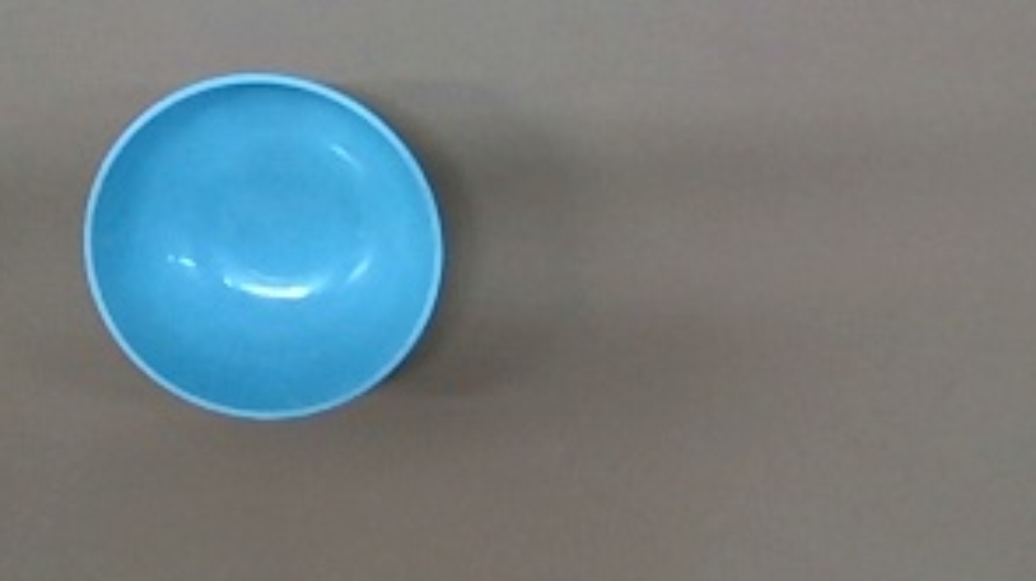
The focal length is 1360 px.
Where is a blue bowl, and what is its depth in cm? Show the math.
Pixel: (264, 246)
Opposite edges: (85, 246), (446, 246)
Size in pixels = 446 - 85 = 361 px
Physical size: about 14.0 cm
Distance = focal length * physical size / size in pixels = 1360 * 14.0 / 361 = 52.7 cm
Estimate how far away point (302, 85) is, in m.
0.529
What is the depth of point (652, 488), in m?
0.586
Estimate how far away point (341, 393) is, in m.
0.527
